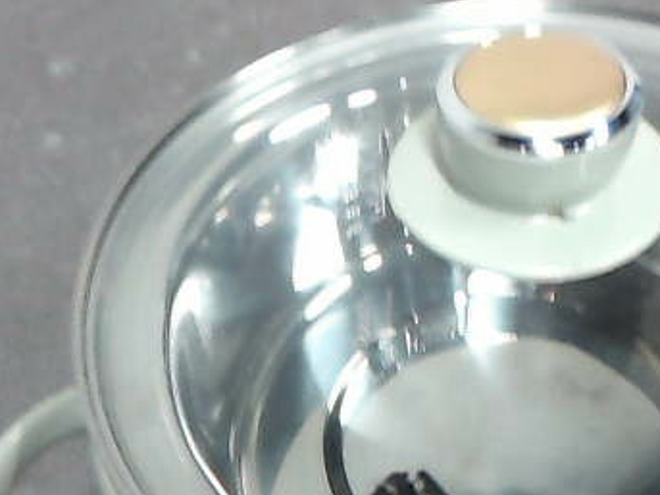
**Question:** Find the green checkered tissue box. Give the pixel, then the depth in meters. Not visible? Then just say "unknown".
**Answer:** unknown

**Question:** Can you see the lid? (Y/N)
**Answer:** Y.

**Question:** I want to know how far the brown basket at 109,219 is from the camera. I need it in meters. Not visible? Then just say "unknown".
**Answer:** unknown

